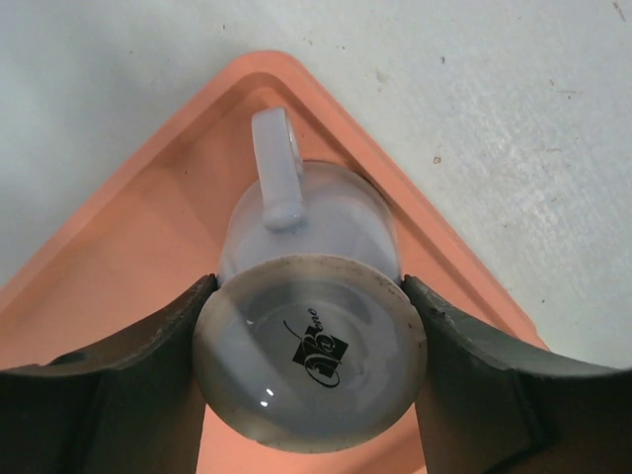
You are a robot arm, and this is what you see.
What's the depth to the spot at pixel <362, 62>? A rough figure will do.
Approx. 7 inches.
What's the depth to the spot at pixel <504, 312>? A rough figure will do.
Approx. 7 inches.
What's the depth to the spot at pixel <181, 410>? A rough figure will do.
Approx. 4 inches.
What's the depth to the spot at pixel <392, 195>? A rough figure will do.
Approx. 7 inches.
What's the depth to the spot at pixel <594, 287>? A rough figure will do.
Approx. 8 inches.
